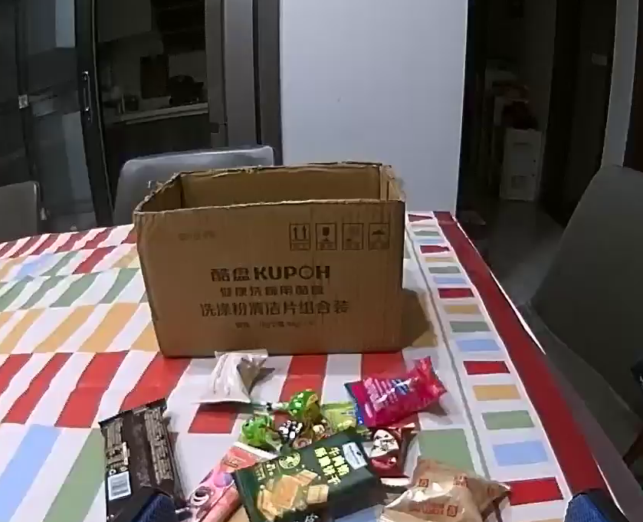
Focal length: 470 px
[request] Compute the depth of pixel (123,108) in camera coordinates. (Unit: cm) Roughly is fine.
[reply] roughly 367 centimeters
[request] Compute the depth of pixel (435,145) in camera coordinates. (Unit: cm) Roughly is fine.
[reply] roughly 154 centimeters
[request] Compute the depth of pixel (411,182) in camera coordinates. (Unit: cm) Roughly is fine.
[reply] roughly 159 centimeters
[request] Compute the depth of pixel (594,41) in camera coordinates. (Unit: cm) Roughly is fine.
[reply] roughly 256 centimeters
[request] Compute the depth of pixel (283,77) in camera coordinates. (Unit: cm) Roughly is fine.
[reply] roughly 147 centimeters
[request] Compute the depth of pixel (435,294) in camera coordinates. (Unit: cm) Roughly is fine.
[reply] roughly 54 centimeters
